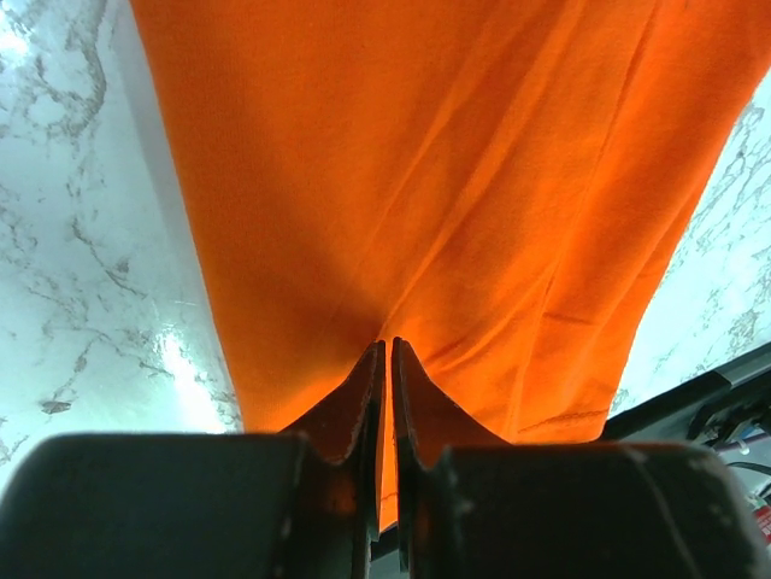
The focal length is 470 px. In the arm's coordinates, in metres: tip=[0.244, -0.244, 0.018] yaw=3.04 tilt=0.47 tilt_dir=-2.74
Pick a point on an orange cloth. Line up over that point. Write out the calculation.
Orange cloth: pixel (470, 180)
Going straight down, the gripper lands at: (376, 333)
Offset right in the picture ≈ 0.031 m
Offset up in the picture ≈ 0.048 m
Picture right, in the arm's axes = (cos(yaw), sin(yaw)) = (cos(3.04), sin(3.04)) = (-0.995, 0.101)
Picture up, in the arm's axes = (-sin(yaw), cos(yaw)) = (-0.101, -0.995)
Move = offset right · picture right + offset up · picture up = 0.031 · (-0.995, 0.101) + 0.048 · (-0.101, -0.995) = (-0.036, -0.045) m
Target = tip + move = (0.244, -0.244) + (-0.036, -0.045) = (0.208, -0.289) m
Length of the move = √((-0.036)² + (-0.045)²) = 0.058 m
Lined up already (within 0.02 m)? 0.058 ≥ 0.02, so no
